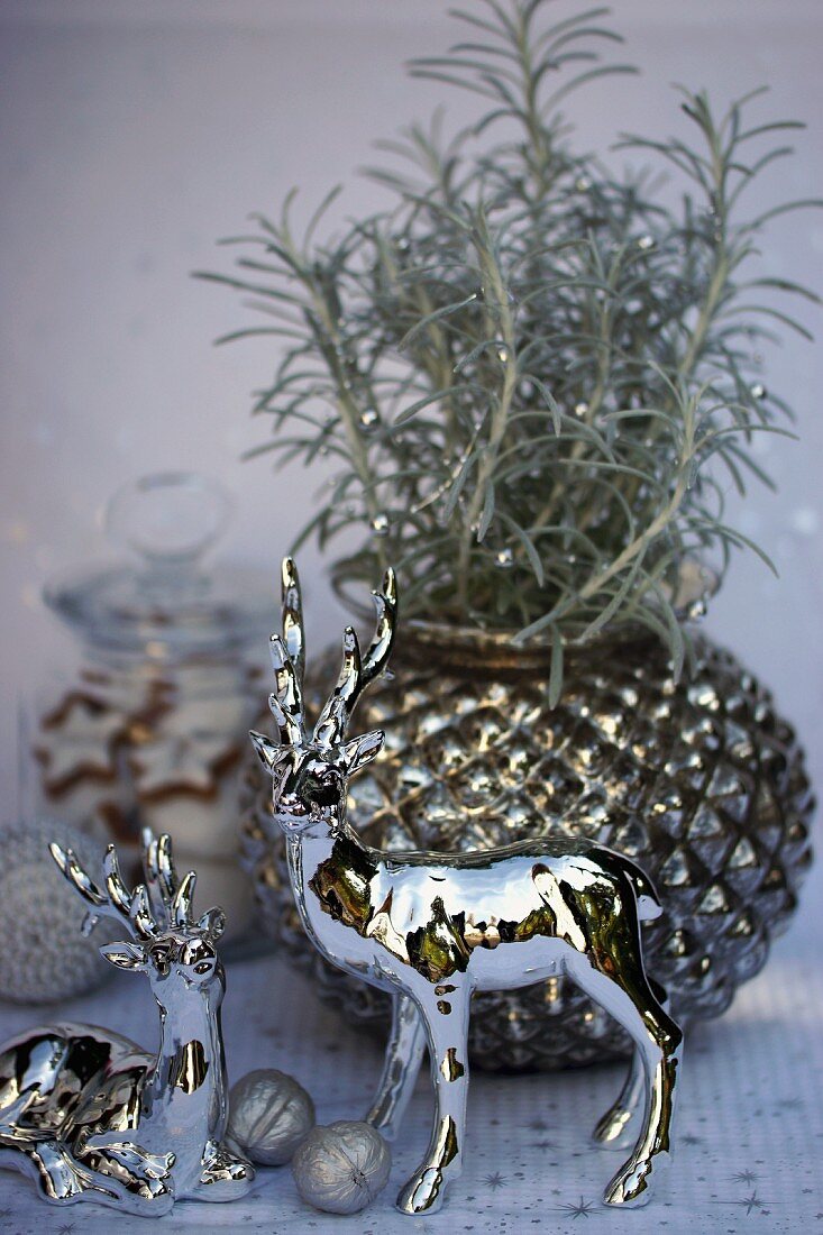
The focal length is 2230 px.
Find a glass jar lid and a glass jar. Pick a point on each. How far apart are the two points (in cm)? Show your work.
Glass jar lid: at (167, 578), depth: about 98.6 cm
Glass jar: at (159, 687), depth: about 93.5 cm
Offset in the image plane: about 4.6 cm
Depth offset = 98.6 - 93.5 = 5.1 cm
Straight-line distance = sqrt(offset in the image plane^2 + depth offset^2) = sqrt(4.6^2 + 5.1^2) = 6.9 cm
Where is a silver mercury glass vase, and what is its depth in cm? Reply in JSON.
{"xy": [574, 780], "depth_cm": 77.5}
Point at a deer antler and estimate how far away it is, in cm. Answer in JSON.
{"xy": [287, 661], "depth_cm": 71.7}
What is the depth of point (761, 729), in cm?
83.4
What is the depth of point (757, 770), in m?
0.810
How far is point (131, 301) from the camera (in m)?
1.094
